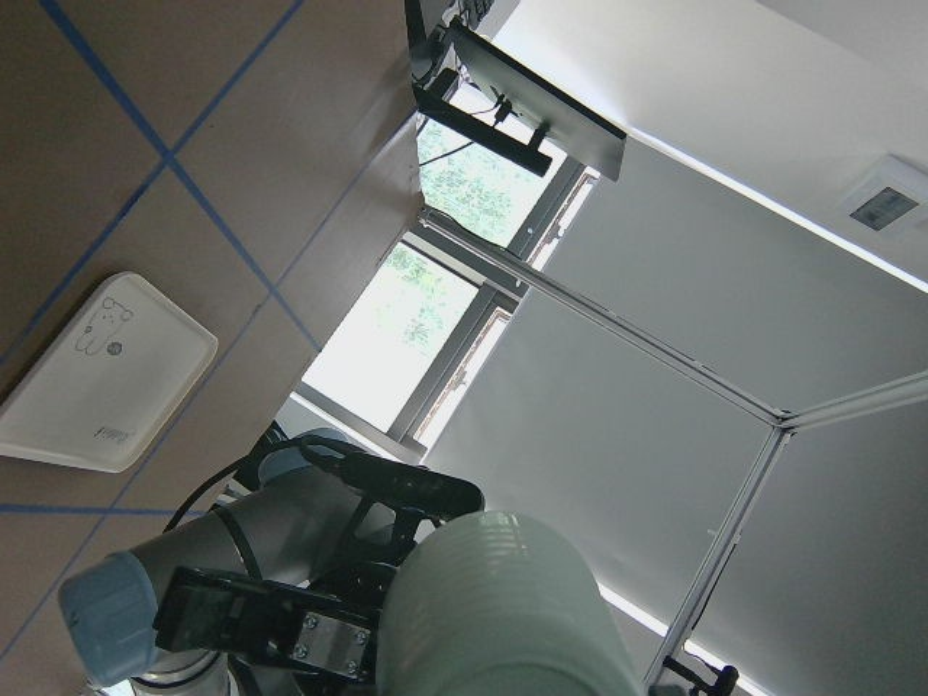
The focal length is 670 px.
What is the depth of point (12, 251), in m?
0.558
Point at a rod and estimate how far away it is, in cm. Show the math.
Position in the image: (432, 218)
Opposite edges: (420, 211), (779, 419)
Size in pixels = √((779 − 420)² + (419 − 211)²) = 415 px
True size ≈ 90.5 cm
Depth = focal length × true size ÷ size in pixels = 670 × 90.5 ÷ 415 = 146.1 cm
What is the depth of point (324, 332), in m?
1.385
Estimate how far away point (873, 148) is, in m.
2.346
